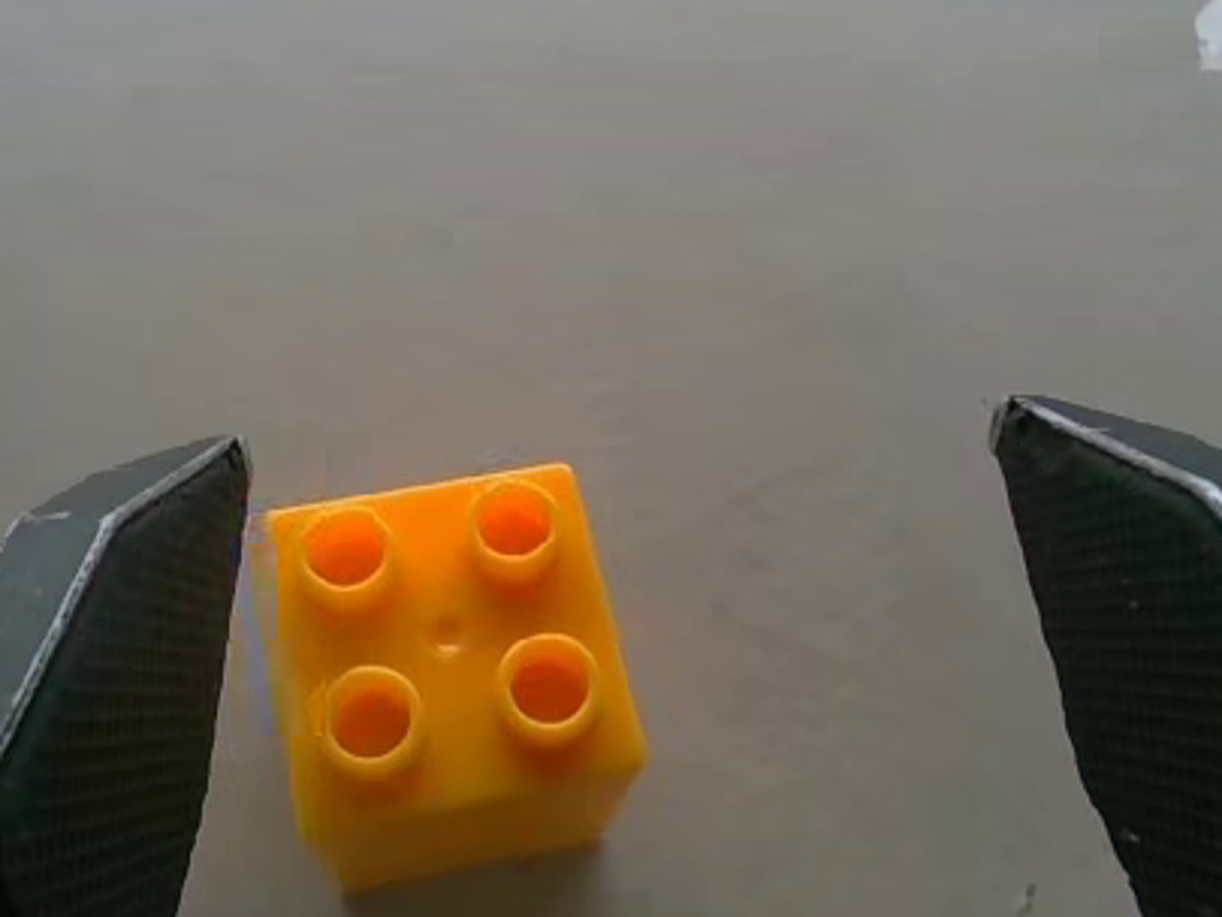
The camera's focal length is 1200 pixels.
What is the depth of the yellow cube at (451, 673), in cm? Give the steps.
True size ≈ 3.4 cm
Edges: (277, 708), (620, 641)
Apparent size = sqrt((620 - 277)^2 + (708 - 641)^2) = 349 px
Distance = focal length * true size / apparent size = 1200 * 3.4 / 349 = 11.7 cm
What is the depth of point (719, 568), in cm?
15.5
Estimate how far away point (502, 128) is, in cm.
20.1
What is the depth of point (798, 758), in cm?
14.1
